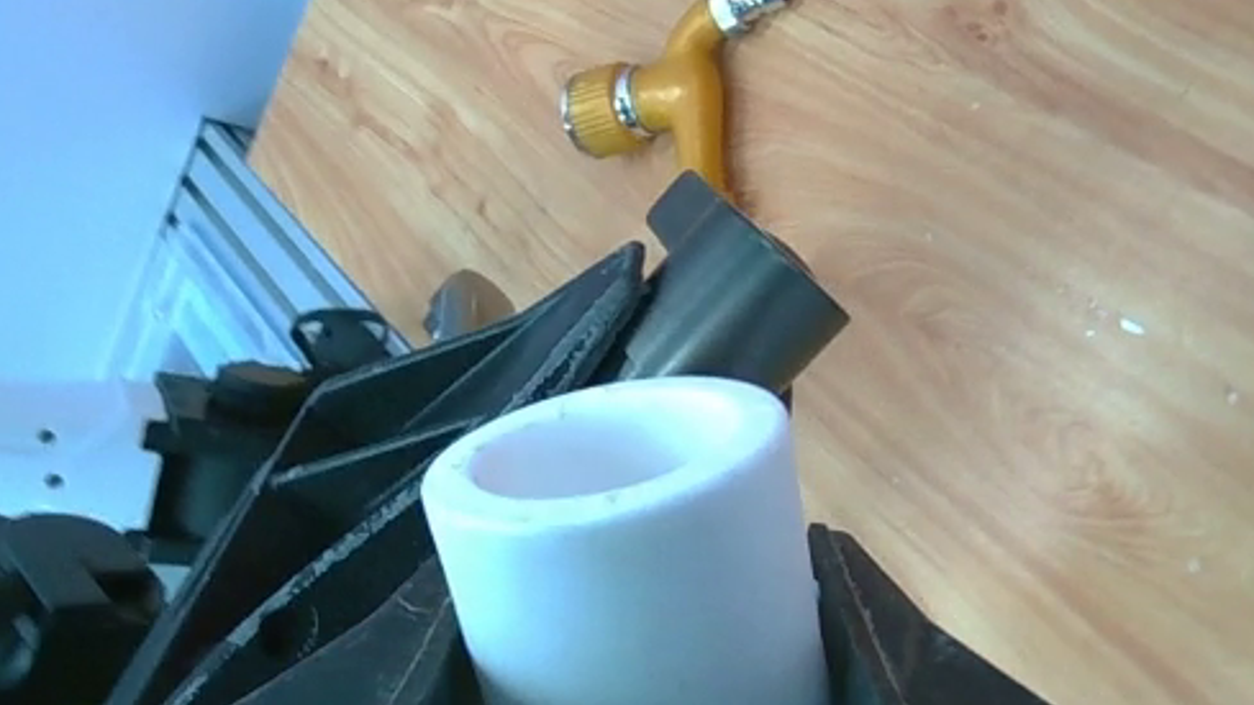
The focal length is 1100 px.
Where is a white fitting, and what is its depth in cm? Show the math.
Location: (609, 501)
Edges: (466, 637), (811, 575)
Size in pixels = √((811 − 466)² + (637 − 575)²) = 351 px
True size ≈ 3.3 cm
Depth = focal length × true size / size in pixels = 1100 × 3.3 / 351 = 10.3 cm
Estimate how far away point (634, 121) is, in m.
0.467
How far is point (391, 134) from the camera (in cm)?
61.0
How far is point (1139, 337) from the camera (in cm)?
35.8
